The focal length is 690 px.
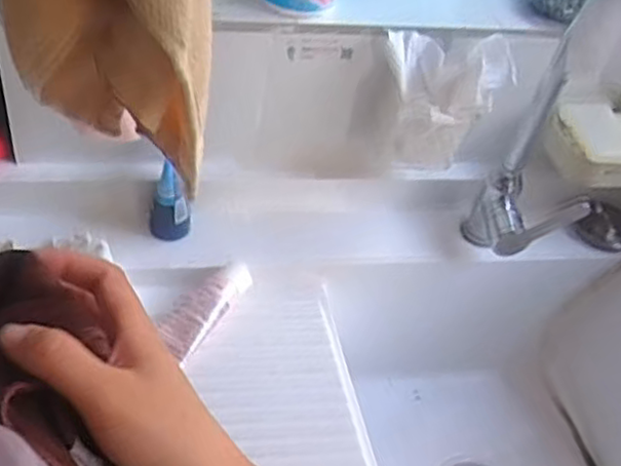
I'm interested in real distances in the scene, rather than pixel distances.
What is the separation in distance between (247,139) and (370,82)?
147 mm

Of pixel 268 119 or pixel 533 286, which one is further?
pixel 533 286

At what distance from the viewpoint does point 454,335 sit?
91.2 cm

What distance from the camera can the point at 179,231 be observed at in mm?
756

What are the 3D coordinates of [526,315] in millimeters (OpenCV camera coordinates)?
(263, 105, 901)

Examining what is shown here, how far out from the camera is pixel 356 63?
0.757 metres

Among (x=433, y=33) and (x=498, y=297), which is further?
(x=498, y=297)

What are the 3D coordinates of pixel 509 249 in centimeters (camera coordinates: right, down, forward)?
(21.2, 2.0, 79.0)

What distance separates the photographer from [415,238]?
878mm

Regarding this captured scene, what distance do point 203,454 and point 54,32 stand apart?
19.6 cm

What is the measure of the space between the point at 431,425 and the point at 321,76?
465 millimetres

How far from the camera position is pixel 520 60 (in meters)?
0.752

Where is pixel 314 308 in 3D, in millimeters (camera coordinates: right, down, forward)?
(2, 83, 756)

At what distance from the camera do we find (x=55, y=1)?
28.8 centimetres

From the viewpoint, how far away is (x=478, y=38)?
74.3 cm

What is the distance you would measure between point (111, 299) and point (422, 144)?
19.78 inches

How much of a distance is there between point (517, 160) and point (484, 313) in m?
0.218

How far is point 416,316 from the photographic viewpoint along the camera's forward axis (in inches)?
35.95

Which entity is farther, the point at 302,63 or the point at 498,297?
the point at 498,297

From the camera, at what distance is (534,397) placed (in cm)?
90.6

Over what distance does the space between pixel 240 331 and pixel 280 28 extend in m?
0.312
